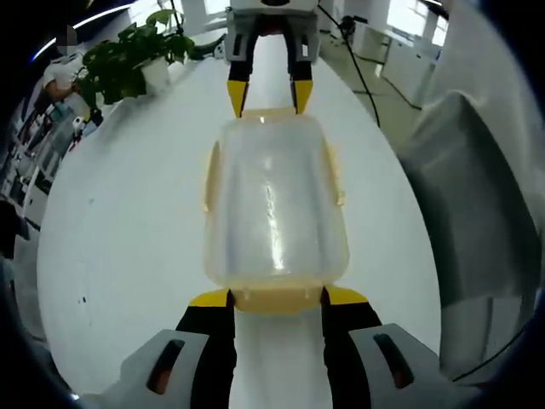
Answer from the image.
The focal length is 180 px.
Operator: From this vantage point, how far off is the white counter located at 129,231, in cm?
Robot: Around 20.3cm.
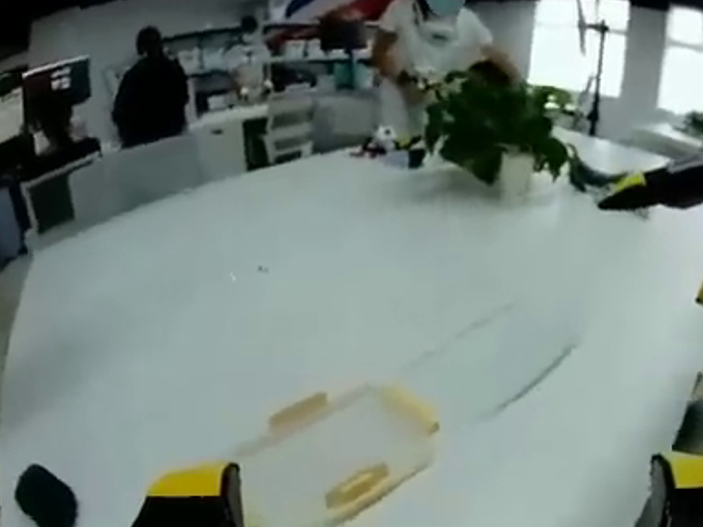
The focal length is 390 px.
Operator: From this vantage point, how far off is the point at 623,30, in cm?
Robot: Around 382.6cm.
